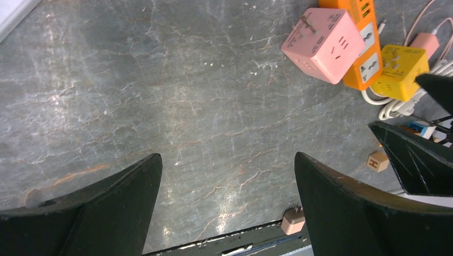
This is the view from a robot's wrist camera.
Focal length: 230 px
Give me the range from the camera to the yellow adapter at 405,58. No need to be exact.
~341 mm

